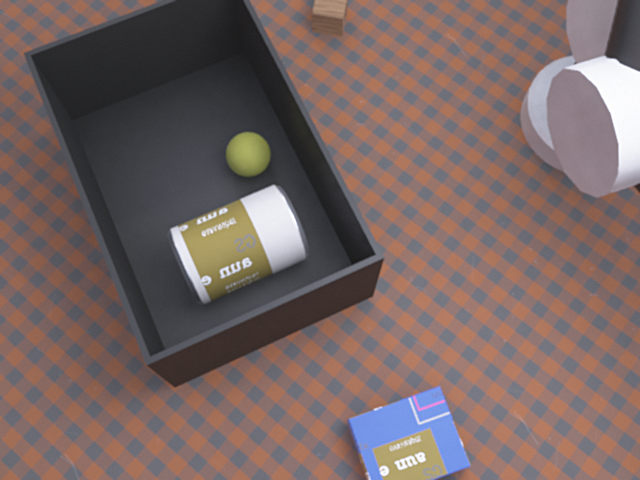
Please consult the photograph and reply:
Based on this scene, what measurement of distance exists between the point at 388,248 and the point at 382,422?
0.17 m

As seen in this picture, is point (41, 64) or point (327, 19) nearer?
point (41, 64)

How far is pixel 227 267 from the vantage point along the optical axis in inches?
24.87

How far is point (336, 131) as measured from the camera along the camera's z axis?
2.462 ft

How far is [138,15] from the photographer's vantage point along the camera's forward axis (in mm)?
655

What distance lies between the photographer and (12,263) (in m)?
0.70

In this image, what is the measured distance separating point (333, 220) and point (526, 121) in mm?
221

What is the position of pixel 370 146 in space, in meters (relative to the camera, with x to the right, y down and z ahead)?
(0.051, -0.095, 0.745)

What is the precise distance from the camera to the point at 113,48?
0.68 meters

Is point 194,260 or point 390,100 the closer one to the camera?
point 194,260

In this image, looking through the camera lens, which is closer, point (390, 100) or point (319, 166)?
point (319, 166)

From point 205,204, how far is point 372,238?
0.21 m

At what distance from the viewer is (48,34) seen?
786 mm

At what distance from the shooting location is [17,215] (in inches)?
28.27

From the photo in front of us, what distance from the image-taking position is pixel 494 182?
733 millimetres

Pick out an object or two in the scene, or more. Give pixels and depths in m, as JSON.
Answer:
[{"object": "block", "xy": [329, 16], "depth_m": 0.758}, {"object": "ball", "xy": [248, 154], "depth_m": 0.694}]

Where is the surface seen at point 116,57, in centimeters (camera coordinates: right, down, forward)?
(-19.1, -17.2, 69.2)

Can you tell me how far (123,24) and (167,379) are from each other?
0.32 meters
